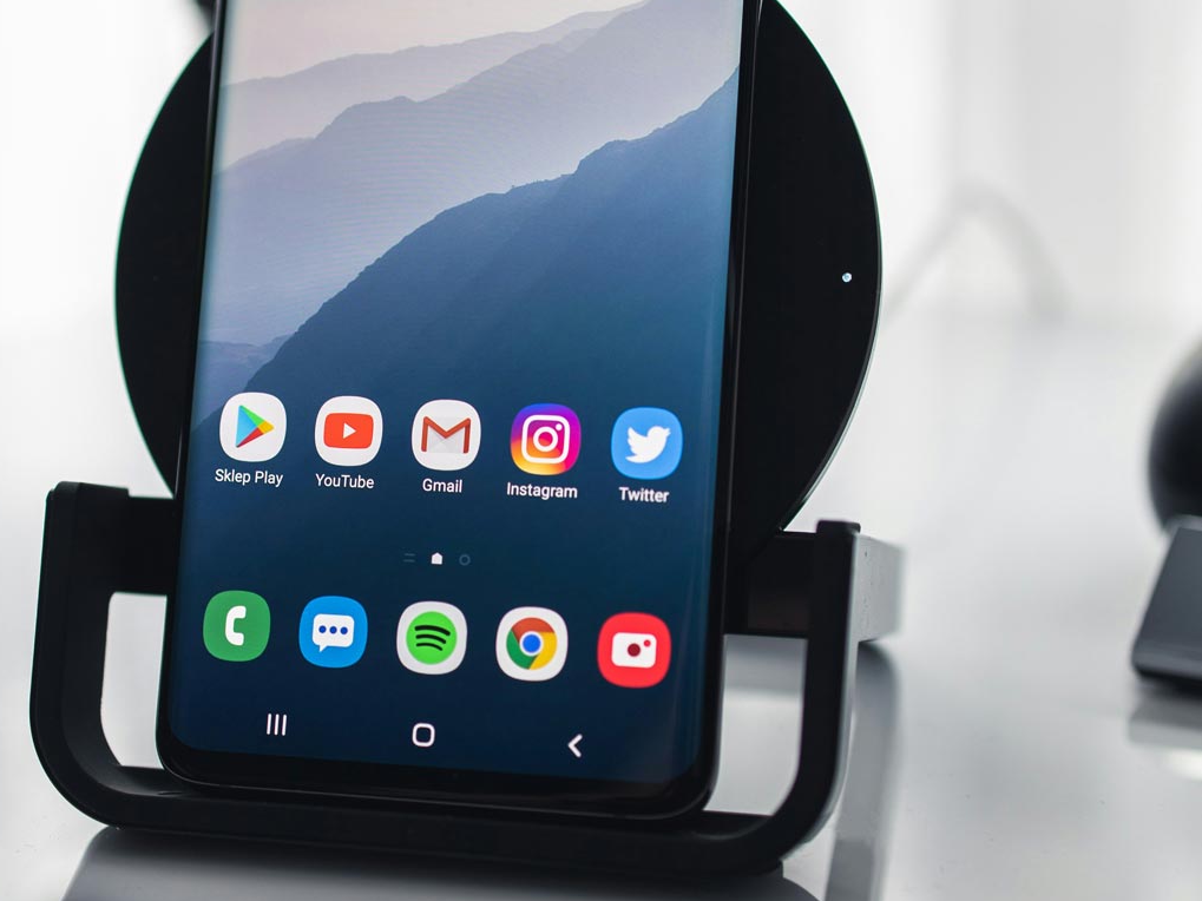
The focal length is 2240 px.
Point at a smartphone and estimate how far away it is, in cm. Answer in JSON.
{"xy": [474, 223], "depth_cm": 29.0}
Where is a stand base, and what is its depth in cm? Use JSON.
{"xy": [691, 846], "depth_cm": 25.7}
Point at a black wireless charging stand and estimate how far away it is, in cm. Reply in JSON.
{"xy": [763, 558], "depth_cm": 29.0}
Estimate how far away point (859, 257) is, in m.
0.299
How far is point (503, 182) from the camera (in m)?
0.290
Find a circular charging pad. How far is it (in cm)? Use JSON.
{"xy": [776, 321], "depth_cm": 30.0}
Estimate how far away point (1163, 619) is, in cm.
32.5
